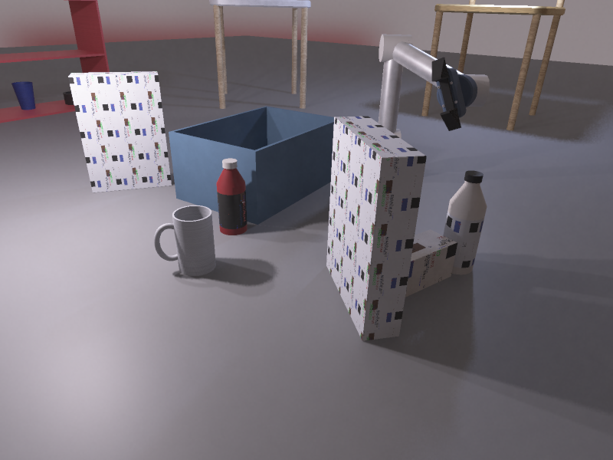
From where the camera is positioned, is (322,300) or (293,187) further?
(293,187)

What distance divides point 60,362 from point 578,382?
0.708 meters

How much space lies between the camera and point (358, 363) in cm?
62.0

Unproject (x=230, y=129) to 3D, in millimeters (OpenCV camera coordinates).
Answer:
(-209, -274, 1212)

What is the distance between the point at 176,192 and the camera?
1.110 metres

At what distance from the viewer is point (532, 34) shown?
166.8 cm

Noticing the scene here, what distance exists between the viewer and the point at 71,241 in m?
0.908

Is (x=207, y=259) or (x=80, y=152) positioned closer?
(x=207, y=259)

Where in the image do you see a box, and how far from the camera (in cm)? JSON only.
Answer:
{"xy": [372, 221], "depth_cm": 57.8}

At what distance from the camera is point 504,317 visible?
71.9cm

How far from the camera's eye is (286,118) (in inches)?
51.13

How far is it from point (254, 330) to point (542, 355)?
0.425 m

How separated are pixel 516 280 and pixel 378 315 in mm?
338

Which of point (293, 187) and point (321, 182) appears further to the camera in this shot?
point (321, 182)

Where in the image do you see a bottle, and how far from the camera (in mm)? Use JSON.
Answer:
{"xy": [466, 221], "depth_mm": 783}

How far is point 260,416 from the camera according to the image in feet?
1.759

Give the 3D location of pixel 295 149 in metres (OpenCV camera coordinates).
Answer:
(-0.026, -0.192, 1.048)

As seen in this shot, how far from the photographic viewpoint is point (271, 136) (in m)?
1.353

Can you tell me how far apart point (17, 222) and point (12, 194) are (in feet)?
0.618

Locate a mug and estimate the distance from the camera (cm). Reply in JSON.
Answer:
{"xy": [191, 240], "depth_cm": 77.2}
